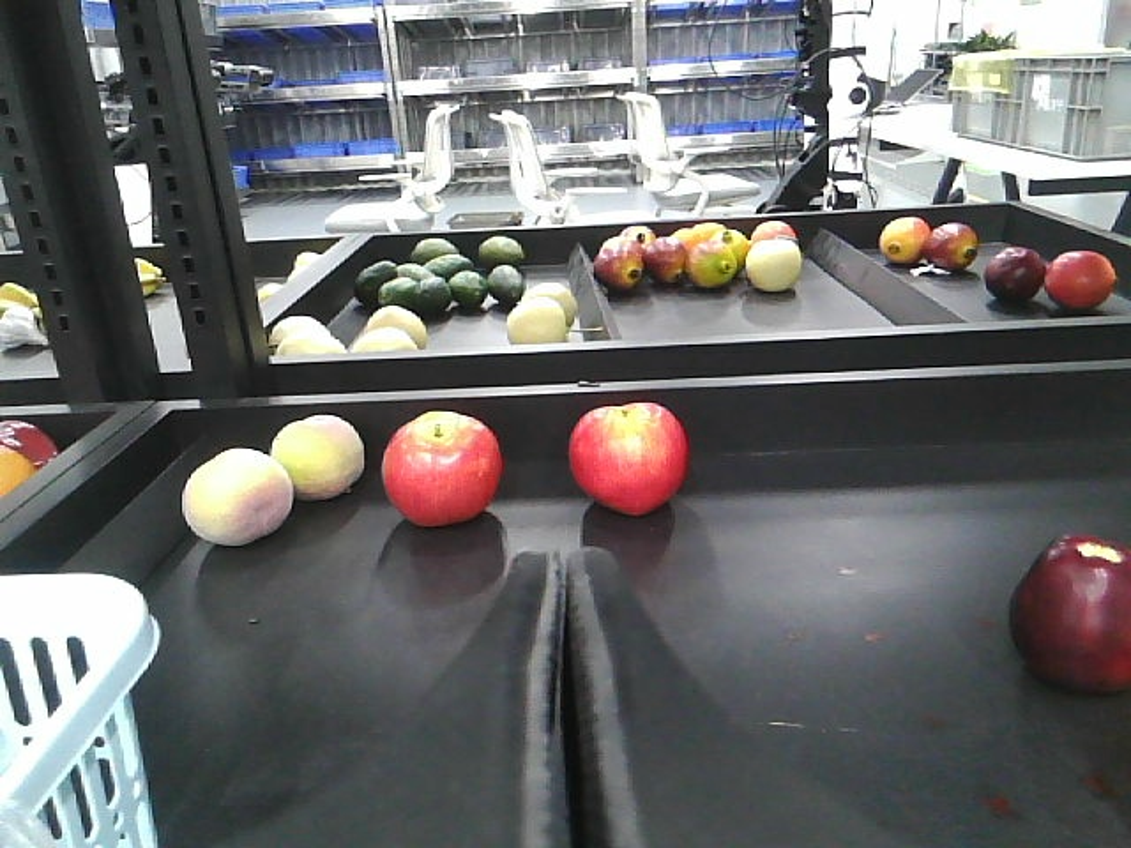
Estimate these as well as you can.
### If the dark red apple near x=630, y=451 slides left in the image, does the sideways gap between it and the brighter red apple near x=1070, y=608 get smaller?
no

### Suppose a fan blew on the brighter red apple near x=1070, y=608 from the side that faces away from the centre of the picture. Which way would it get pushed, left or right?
left

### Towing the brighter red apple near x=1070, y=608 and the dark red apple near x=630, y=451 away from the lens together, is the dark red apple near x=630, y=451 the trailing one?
no

